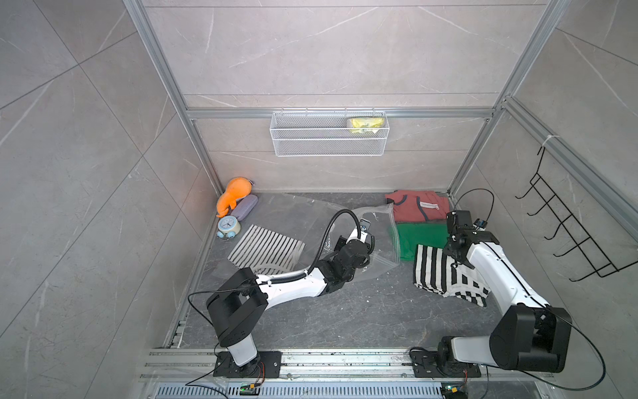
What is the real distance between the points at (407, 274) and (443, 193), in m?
0.528
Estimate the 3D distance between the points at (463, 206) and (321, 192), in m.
0.714
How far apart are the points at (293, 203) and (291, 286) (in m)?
0.704
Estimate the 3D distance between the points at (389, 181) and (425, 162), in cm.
18.9
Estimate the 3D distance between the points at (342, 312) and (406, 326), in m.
0.223
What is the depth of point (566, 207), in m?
0.686
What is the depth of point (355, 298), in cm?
88.6
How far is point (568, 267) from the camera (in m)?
0.688
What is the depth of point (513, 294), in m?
0.452
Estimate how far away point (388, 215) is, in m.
0.994
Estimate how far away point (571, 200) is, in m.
0.680
